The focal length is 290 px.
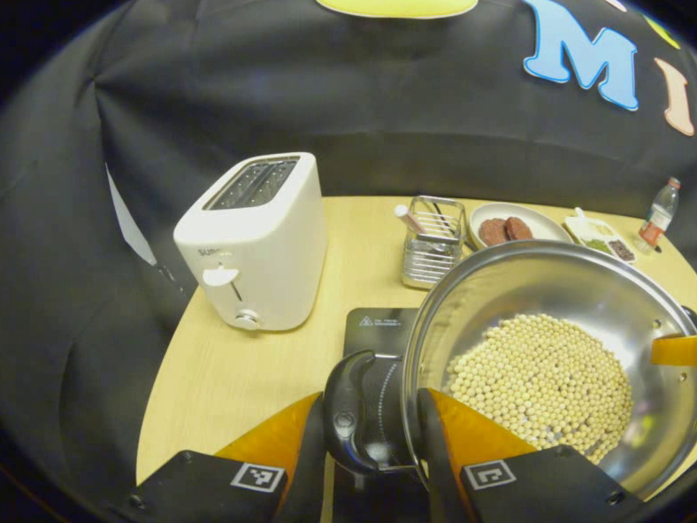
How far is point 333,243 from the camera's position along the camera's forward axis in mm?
508

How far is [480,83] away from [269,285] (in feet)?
1.84

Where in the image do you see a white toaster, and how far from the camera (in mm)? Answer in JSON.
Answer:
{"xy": [256, 240], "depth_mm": 261}

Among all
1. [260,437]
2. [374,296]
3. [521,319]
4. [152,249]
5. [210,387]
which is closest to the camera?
[260,437]

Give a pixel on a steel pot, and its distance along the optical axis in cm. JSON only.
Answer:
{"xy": [564, 288], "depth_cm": 21.8}

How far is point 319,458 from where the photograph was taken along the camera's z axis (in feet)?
0.28

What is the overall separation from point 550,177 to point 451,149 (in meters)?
0.27

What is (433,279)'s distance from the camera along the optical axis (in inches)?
15.37

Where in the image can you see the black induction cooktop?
[379,514]

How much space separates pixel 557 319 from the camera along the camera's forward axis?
0.726 feet

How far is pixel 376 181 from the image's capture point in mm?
598

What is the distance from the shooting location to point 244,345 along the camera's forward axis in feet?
1.16

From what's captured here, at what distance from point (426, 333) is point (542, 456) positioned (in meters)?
0.11

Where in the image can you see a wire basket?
(433, 240)

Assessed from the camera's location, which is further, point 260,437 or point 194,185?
point 194,185

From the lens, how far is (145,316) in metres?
0.57

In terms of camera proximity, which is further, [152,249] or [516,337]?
[152,249]

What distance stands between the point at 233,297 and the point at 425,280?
0.26 metres

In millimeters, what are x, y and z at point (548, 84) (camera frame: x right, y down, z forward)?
(413, -440, 367)

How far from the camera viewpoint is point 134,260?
58.6cm

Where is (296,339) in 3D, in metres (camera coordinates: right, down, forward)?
(-0.070, 0.117, 0.361)
